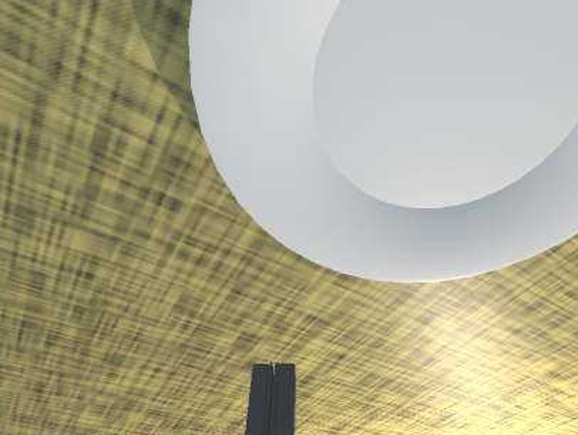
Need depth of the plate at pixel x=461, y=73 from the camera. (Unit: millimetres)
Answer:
The camera is 154 mm from the plate at pixel x=461, y=73.
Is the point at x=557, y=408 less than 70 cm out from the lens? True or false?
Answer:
true
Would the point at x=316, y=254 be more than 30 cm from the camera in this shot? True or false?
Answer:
false
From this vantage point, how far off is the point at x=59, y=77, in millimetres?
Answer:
Depth: 167 mm.
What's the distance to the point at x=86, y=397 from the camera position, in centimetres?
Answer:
It's 32.7 cm away.
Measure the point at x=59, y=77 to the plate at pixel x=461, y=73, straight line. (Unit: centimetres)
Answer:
Roughly 15.0 cm.
